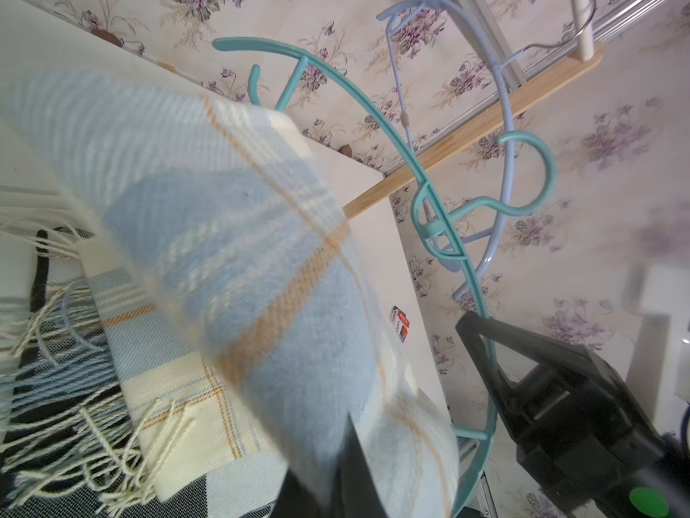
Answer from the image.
Between the spot at [35, 440] and the spot at [605, 285], the more distant from the lens is the spot at [605, 285].
Measured from the camera, the closer of the spot at [574, 140] and the spot at [352, 484] is the spot at [352, 484].
The spot at [644, 123] and the spot at [531, 346] sit about 707 mm from each other.
Of the spot at [459, 70] and the spot at [531, 346], the one in front from the camera's view is the spot at [531, 346].
By my estimate, the spot at [644, 123] is 616 mm from the camera.
